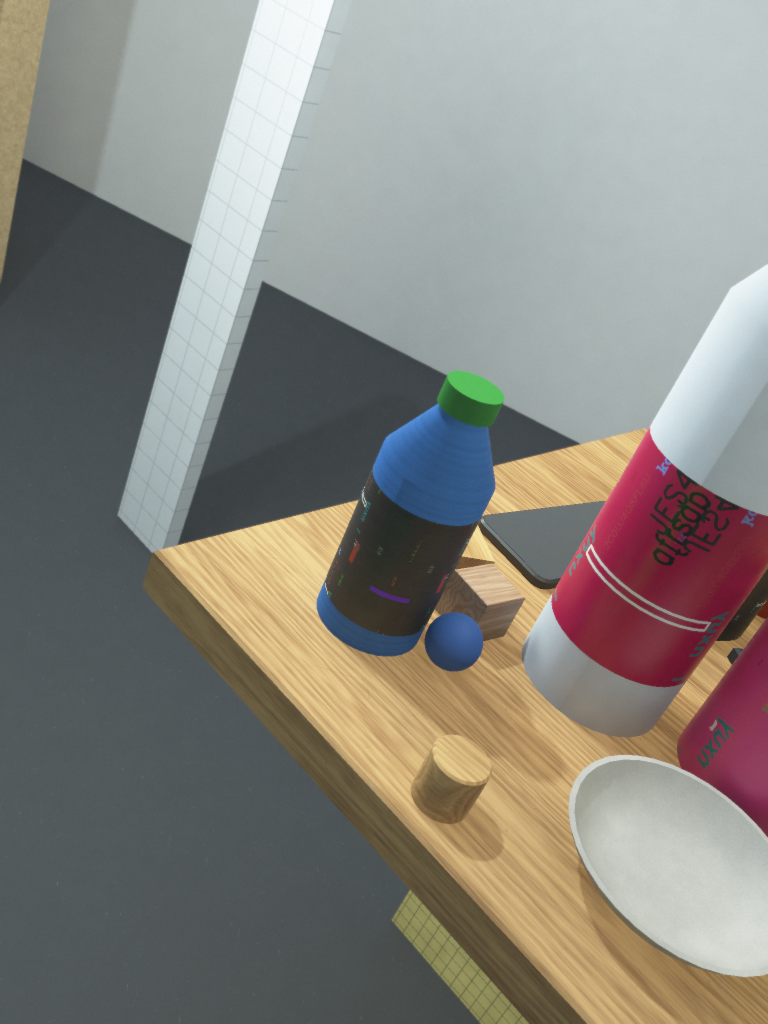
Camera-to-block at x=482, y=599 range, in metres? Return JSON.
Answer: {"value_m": 0.562}
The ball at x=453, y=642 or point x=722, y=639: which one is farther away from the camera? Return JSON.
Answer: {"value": "point x=722, y=639"}
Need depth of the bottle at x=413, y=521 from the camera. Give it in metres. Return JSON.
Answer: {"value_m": 0.493}
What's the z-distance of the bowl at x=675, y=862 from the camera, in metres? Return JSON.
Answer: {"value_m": 0.488}
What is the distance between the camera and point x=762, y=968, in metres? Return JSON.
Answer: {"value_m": 0.426}
